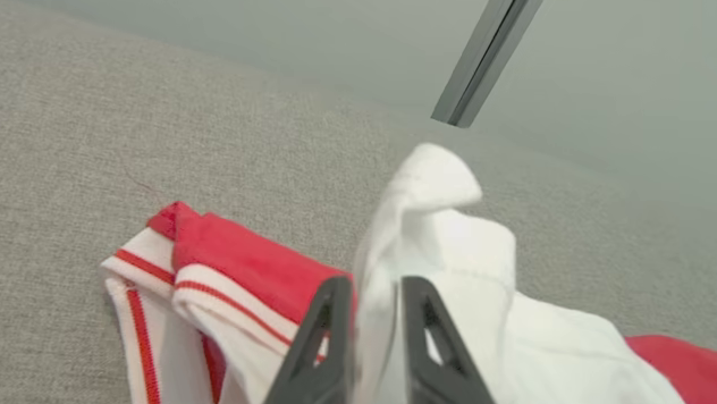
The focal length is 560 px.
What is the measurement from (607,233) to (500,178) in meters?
0.082

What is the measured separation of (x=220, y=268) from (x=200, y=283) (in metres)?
0.011

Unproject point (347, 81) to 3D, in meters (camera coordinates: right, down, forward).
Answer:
(-0.012, -0.151, 0.720)

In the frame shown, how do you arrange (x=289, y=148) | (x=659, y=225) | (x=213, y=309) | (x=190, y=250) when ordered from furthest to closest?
(x=659, y=225)
(x=289, y=148)
(x=190, y=250)
(x=213, y=309)

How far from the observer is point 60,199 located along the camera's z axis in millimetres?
222

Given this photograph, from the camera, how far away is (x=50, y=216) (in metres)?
0.213

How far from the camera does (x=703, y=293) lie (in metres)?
0.351

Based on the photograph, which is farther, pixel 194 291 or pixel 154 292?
pixel 154 292

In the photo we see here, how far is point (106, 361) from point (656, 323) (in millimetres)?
277

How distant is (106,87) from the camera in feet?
0.997

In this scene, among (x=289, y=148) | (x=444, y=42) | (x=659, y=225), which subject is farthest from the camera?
(x=444, y=42)

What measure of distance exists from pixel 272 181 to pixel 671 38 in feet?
2.230

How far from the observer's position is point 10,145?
239mm

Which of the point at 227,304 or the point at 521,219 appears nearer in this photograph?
the point at 227,304

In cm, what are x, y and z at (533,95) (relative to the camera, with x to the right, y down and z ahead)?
(24.2, -14.6, 77.0)

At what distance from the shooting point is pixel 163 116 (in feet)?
0.974

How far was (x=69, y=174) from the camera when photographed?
23.6 centimetres

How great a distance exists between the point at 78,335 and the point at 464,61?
2.079ft

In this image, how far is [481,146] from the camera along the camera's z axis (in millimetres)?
423

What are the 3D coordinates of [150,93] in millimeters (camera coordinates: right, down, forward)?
(-112, -58, 314)

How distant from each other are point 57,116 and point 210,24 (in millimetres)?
427

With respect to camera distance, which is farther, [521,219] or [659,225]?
[659,225]

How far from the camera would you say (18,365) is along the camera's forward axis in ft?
0.538
